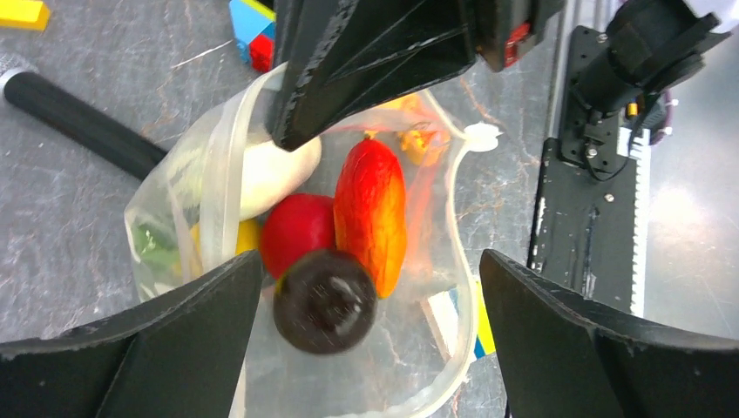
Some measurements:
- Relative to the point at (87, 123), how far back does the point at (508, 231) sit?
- About 2.7 inches further away.
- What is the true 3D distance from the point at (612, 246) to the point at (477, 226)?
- Estimated: 6.0 inches.
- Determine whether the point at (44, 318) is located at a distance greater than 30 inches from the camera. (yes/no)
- No
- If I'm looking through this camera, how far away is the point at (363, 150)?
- 10.3 inches.
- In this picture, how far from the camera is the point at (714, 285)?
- 16.2 inches from the camera.
